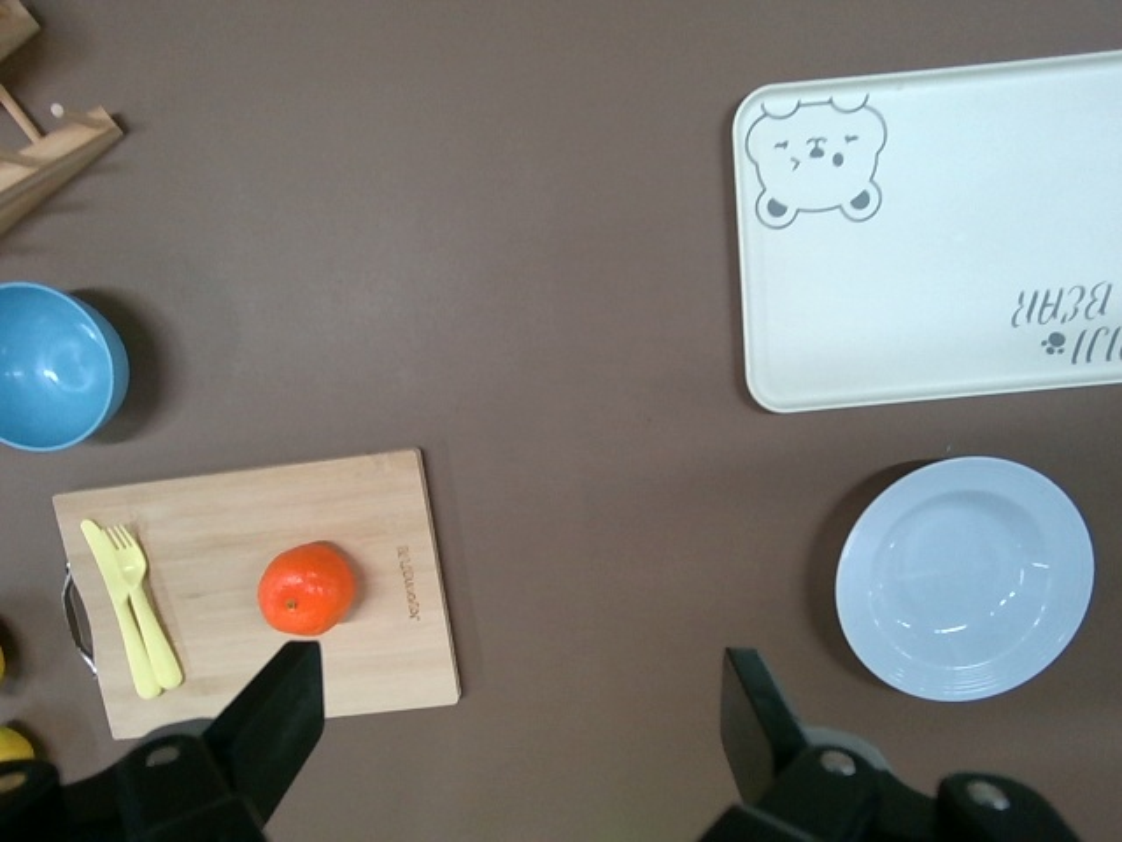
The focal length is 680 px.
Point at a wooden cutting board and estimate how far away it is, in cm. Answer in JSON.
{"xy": [248, 528], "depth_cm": 60.0}
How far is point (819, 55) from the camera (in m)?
0.549
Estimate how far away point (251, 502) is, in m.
0.597
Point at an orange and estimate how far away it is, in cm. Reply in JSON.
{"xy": [307, 588], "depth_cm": 54.9}
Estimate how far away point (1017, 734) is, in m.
0.636
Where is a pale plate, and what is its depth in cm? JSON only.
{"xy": [965, 576], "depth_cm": 60.3}
